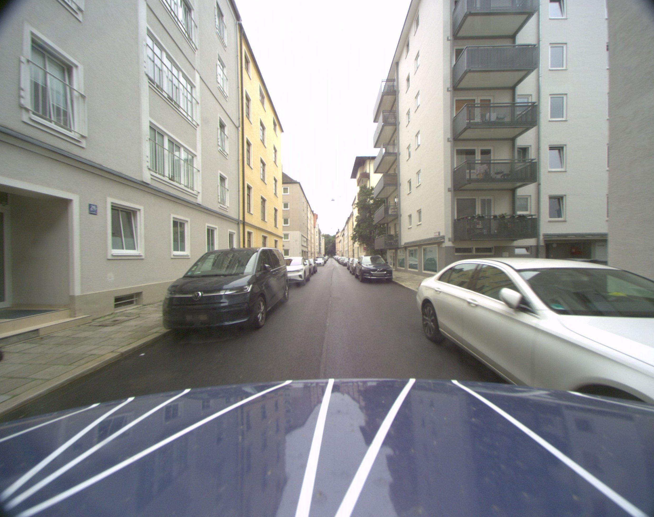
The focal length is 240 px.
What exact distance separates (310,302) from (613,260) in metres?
7.84

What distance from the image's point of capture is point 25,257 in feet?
18.0

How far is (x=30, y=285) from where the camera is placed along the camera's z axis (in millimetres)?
5510

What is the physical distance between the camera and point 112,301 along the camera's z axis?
21.0ft

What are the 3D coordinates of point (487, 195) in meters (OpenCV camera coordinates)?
(8.84, -3.46, 12.99)

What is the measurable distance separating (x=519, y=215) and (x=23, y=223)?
18.9m

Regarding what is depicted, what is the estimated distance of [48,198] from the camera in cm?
502

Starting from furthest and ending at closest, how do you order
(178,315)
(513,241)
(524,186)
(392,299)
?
1. (513,241)
2. (524,186)
3. (392,299)
4. (178,315)

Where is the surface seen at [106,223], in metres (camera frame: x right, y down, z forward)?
(-5.65, -0.89, 6.26)

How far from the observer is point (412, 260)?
60.5 feet

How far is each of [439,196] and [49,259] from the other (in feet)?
51.0

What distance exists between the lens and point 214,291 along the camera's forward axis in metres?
4.73

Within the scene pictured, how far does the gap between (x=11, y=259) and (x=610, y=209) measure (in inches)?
521

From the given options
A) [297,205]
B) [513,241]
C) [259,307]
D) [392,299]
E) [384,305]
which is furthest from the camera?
[297,205]

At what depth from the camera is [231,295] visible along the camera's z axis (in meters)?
4.67

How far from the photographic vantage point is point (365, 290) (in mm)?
11743

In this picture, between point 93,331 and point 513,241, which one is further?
point 513,241

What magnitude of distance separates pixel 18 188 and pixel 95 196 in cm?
148

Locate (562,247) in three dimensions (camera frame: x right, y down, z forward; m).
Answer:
(13.94, -0.61, 13.91)

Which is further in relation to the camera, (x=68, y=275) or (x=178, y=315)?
(x=68, y=275)

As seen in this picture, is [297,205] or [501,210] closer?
[501,210]

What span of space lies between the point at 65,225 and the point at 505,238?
1570 cm

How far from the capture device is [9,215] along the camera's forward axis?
5457mm
